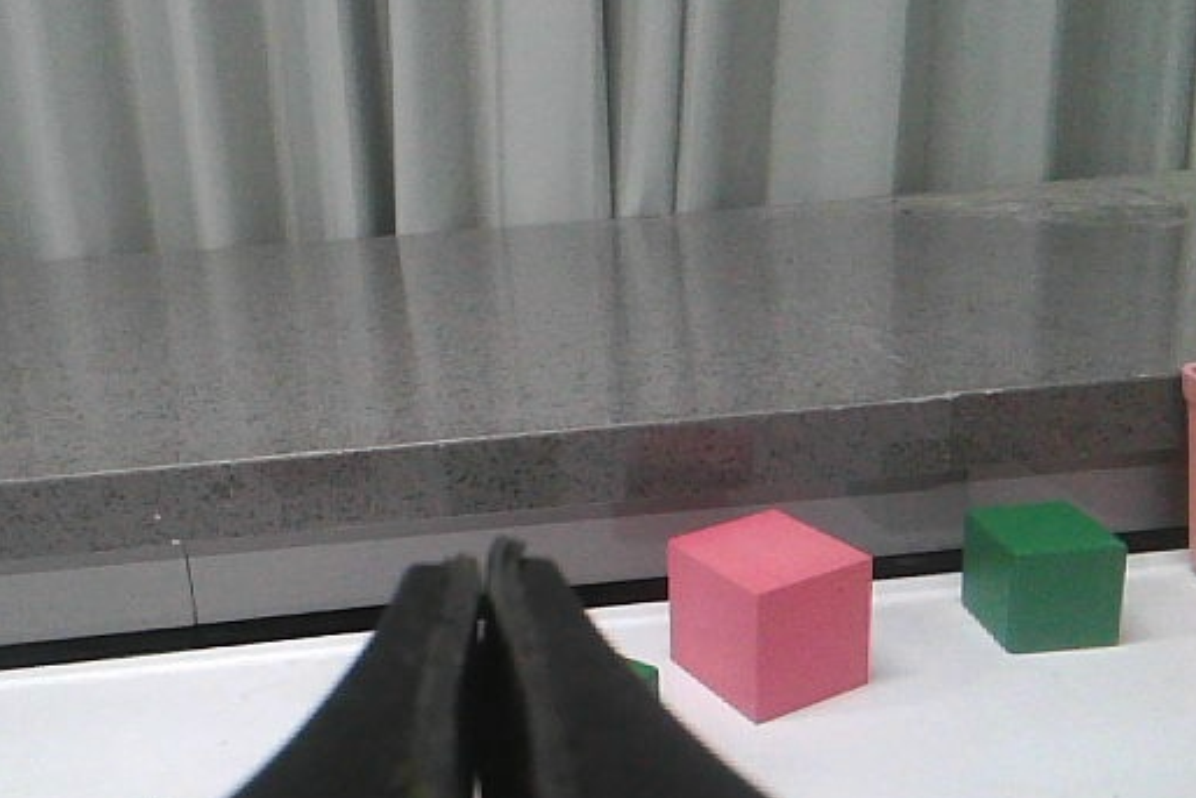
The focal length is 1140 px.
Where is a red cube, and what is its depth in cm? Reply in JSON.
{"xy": [769, 620], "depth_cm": 45.4}
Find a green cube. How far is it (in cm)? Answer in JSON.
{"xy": [1043, 568], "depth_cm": 49.0}
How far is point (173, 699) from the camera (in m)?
0.52
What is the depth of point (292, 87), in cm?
112.8
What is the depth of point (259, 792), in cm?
7.2
